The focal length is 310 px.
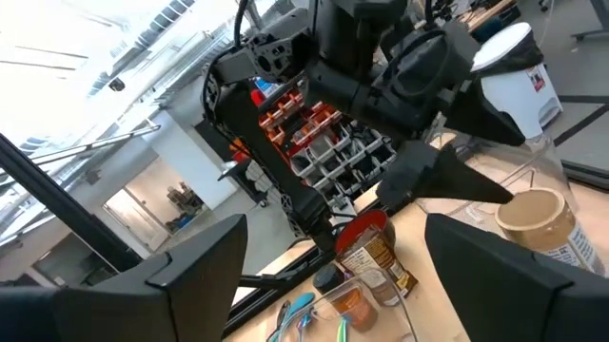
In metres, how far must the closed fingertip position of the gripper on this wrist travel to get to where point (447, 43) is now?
0.187

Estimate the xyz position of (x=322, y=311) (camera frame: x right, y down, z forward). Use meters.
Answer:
(0.029, 0.251, 0.553)

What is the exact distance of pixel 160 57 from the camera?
4217mm

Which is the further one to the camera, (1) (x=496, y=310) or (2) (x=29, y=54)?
(2) (x=29, y=54)

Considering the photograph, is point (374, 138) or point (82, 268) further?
point (82, 268)

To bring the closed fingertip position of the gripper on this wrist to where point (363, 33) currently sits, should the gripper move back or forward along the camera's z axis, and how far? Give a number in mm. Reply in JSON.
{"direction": "forward", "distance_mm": 125}

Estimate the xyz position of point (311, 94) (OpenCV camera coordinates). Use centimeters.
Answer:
(0.6, -7.9, 30.9)

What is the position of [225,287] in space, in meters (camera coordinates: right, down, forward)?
(-0.022, 0.032, 0.086)

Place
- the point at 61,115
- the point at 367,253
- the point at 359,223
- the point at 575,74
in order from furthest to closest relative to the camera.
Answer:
the point at 61,115, the point at 575,74, the point at 359,223, the point at 367,253

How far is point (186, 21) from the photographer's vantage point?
3.929 m

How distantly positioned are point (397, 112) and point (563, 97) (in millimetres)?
2453

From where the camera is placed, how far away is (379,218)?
1.850ft

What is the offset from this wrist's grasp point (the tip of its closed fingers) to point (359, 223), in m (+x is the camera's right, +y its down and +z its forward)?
(0.092, 0.080, 0.483)

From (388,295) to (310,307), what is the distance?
189mm

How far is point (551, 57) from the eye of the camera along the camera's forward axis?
257.9cm

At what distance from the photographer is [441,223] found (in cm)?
9.6

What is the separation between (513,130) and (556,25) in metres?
3.829

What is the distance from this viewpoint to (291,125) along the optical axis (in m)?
2.298

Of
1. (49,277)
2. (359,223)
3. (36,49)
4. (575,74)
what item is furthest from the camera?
(49,277)

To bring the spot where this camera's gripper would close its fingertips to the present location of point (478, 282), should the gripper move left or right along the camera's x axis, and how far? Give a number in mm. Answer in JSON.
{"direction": "right", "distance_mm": 34}

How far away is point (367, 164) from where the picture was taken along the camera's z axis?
2.286 meters

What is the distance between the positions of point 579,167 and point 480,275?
0.456m

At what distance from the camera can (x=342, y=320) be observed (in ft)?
1.623

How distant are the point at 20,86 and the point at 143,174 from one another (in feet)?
6.987

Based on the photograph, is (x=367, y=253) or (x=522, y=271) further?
(x=367, y=253)

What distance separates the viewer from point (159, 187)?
5181 millimetres

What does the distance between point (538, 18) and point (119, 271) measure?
460.8 cm
